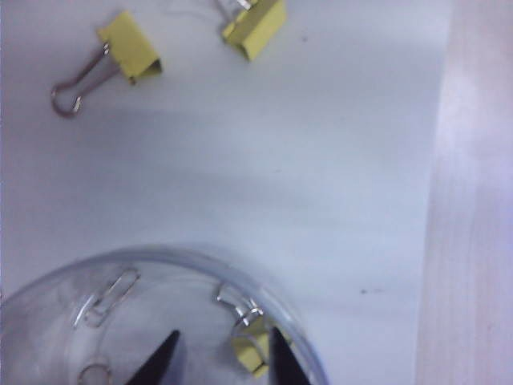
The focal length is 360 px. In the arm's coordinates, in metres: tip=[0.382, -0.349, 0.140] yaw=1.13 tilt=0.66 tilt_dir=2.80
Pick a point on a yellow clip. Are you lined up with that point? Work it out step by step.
Yellow clip: pixel (132, 51)
Where the gripper would land, going straight down: (249, 306)
Error right in the picture ≈ -0.050 m
Error up in the picture ≈ 0.103 m
Picture right, in the arm's axes = (cos(yaw), sin(yaw)) = (cos(1.13), sin(1.13)) = (0.427, 0.904)
Picture up, in the arm's axes = (-sin(yaw), cos(yaw)) = (-0.904, 0.427)
Move = error right × picture right + error up × picture up = -0.050 × (0.427, 0.904) + 0.103 × (-0.904, 0.427) = (-0.114, -0.001) m
New position = tip + move = (0.382, -0.349) + (-0.114, -0.001) = (0.268, -0.350) m
Distance to move = √((-0.114)² + (-0.001)²) = 0.114 m
Lined up (within 0.02 m)? 0.114 ≥ 0.02, so no
